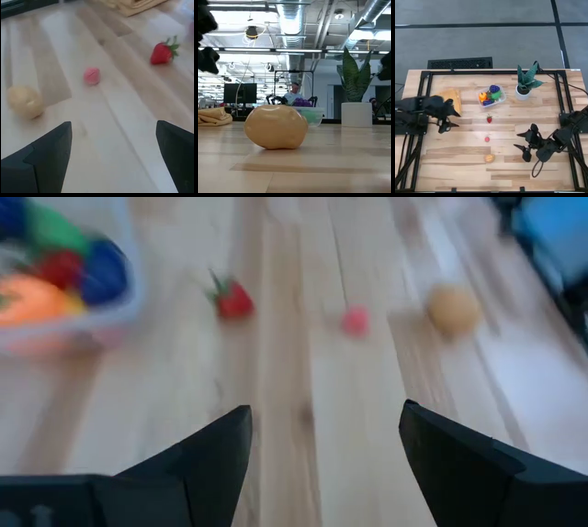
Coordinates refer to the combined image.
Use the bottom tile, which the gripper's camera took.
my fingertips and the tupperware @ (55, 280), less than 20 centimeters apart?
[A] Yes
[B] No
B

